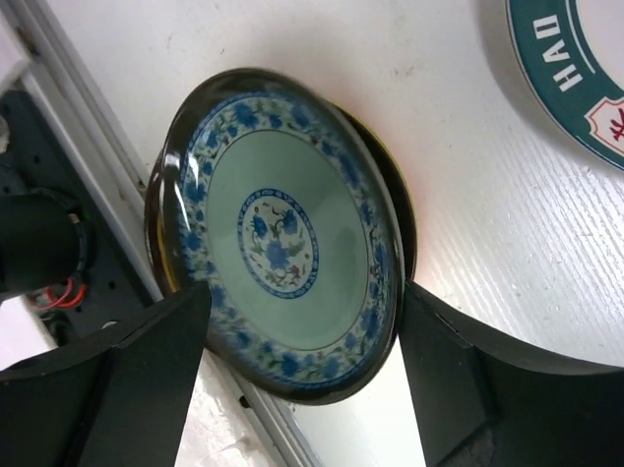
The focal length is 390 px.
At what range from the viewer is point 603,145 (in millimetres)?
147

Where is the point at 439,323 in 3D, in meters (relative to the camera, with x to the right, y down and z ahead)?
(0.032, 0.022, 0.096)

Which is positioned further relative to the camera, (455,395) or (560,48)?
(560,48)

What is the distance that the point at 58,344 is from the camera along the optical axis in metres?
0.306

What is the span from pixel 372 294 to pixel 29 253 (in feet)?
0.663

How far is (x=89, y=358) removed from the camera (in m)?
0.076

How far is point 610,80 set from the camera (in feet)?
0.498

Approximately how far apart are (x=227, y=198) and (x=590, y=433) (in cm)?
16.9

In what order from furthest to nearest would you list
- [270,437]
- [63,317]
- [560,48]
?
[63,317], [270,437], [560,48]

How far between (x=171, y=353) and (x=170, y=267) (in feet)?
0.339

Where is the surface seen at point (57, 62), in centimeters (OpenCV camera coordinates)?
(-16.6, -11.2, 25.3)

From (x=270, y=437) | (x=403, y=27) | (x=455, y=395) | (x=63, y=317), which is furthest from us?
(x=63, y=317)

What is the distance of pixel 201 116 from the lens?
0.174m

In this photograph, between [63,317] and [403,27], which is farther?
[63,317]

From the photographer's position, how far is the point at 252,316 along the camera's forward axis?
200 millimetres

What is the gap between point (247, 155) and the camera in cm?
17.7

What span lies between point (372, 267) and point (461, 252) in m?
0.066

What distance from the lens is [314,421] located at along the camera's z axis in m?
0.243

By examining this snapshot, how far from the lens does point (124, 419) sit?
0.084 metres

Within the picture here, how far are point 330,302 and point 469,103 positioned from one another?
113 millimetres

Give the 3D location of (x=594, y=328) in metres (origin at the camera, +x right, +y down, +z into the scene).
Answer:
(0.134, 0.045, 0.181)

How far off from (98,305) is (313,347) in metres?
0.180

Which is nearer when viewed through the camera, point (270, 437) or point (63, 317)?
point (270, 437)
